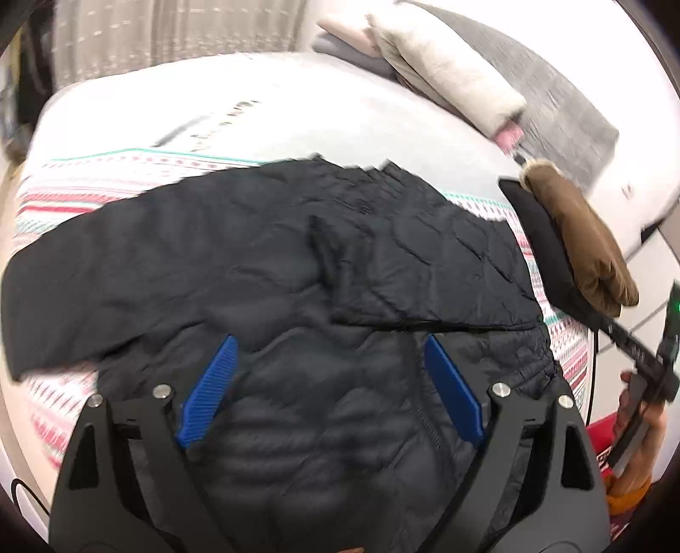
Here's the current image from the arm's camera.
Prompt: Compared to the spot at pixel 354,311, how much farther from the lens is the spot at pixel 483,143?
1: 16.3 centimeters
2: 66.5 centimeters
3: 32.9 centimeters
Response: 2

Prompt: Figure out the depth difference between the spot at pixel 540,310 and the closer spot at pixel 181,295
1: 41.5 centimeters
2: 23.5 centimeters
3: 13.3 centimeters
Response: 3

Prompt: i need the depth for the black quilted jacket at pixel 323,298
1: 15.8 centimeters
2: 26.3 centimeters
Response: 2

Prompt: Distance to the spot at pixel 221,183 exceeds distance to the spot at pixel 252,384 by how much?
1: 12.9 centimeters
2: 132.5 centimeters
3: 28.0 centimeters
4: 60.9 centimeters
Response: 1

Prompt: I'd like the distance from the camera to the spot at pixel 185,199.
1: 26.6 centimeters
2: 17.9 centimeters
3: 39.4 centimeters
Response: 1

